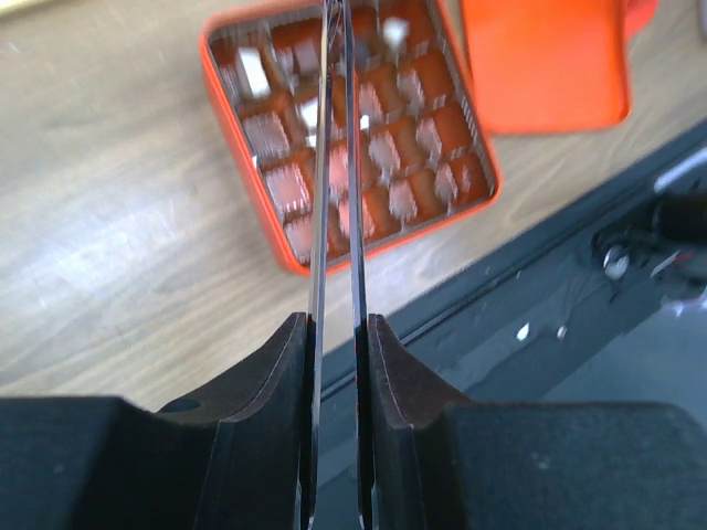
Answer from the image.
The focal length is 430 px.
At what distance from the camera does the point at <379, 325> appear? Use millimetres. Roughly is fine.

129 mm

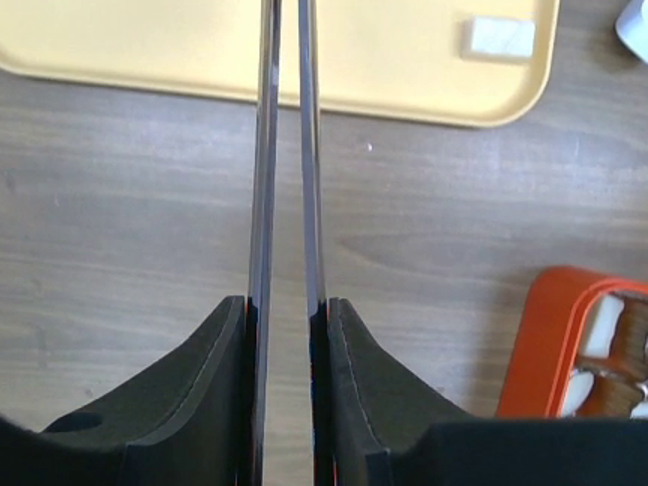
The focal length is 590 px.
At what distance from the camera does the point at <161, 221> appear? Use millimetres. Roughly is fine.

322 mm

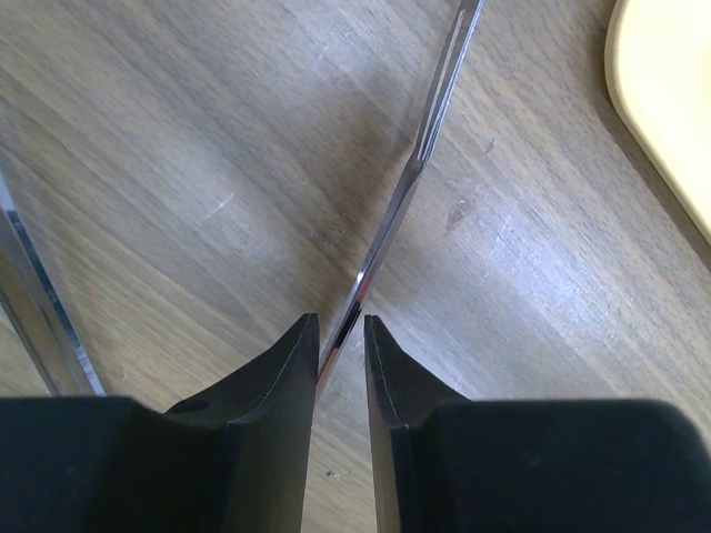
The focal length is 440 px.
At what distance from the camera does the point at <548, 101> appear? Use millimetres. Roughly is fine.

141 mm

